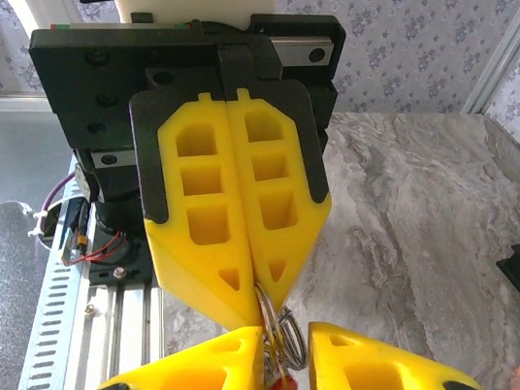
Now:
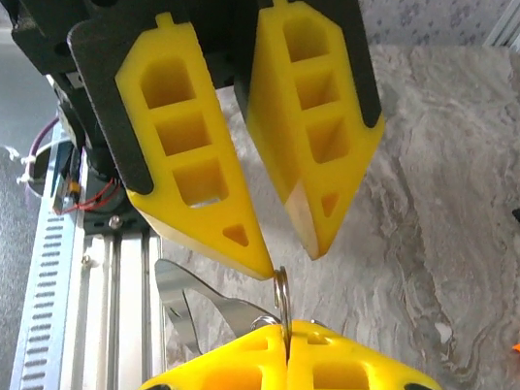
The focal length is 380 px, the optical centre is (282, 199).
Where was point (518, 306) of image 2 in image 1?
[508, 354]
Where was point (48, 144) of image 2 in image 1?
[60, 200]
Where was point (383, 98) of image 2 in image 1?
[370, 159]
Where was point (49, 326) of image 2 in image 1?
[50, 375]
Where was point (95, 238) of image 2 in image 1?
[99, 288]
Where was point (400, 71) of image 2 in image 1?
[385, 135]
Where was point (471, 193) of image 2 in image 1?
[457, 246]
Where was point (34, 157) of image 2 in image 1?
[46, 212]
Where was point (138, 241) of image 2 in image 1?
[140, 291]
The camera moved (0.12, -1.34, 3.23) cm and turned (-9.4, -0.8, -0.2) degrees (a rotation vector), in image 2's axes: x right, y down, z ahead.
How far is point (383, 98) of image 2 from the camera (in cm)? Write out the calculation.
Same point in image 1: (370, 159)
Lens distortion: small
Without the rotation = (370, 159) rotated by (9.4, 0.8, 0.2) degrees = (379, 94)
Disparity in x = 379 - 383 = -4 px, too small to triangulate
Depth by eye ~ 62.7 cm
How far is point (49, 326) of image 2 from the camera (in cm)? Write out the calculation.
Same point in image 1: (50, 375)
Lens distortion: small
Without the rotation = (50, 375) rotated by (9.4, 0.8, 0.2) degrees = (70, 302)
Disparity in y = 302 - 326 = -24 px
Pixels from centre = 302 - 199 = 103 px
Depth = (focal length * move down - pixels from centre * move ahead) / disparity = (380 * (-1.34) - 103 * 3.23) / (-24) = (-509.2 - 332.69) / (-24) = -841.89 / (-24) = 35.1 cm
